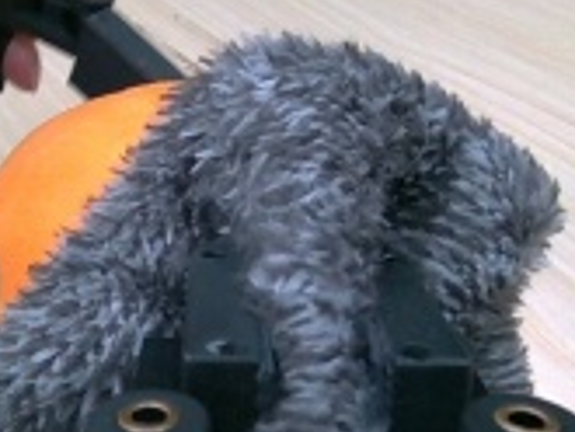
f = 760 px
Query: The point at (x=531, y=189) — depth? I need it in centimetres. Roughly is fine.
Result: 10 centimetres
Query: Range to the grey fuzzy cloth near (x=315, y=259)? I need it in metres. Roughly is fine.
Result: 0.08 metres
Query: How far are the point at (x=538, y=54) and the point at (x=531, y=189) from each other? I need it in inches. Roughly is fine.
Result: 14 inches
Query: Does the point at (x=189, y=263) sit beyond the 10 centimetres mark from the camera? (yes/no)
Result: no
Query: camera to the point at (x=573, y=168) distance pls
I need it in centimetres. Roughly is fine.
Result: 34 centimetres
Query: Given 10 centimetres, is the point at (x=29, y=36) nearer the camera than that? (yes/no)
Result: no
